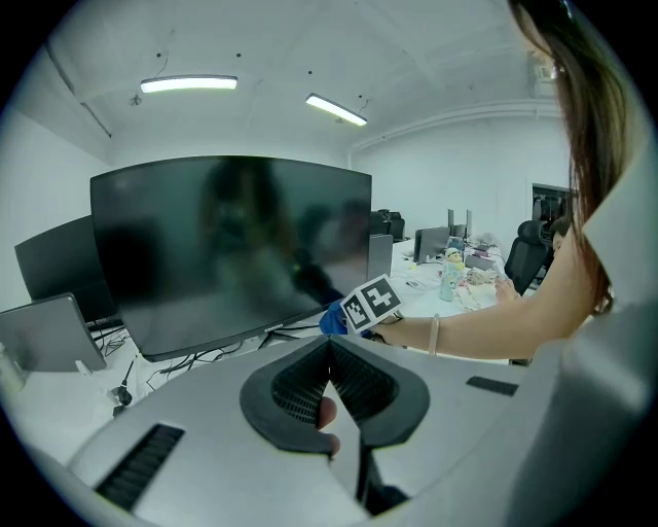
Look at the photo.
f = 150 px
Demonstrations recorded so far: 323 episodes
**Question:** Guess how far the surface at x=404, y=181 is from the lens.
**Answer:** 2.761 m

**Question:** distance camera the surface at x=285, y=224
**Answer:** 0.293 m

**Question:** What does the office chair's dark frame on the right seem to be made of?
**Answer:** It seems to be made of black plastic.

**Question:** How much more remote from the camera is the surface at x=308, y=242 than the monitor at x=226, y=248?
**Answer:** 0.093 m

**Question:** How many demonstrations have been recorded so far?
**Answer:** So far, 323 episodes have been recorded.

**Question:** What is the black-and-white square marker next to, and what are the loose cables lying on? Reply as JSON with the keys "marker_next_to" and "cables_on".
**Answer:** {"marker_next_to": "a blue object by the person's hand", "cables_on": "the white desk"}

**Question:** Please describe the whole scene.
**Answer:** This is a white-walled office with long ceiling lights and desks holding screens, cables and other clutter. A person with long hair reaches in from the right, near a card with black-and-white square markers. Dark gripper jaws are in the foreground, in front of a large screen that is dark.

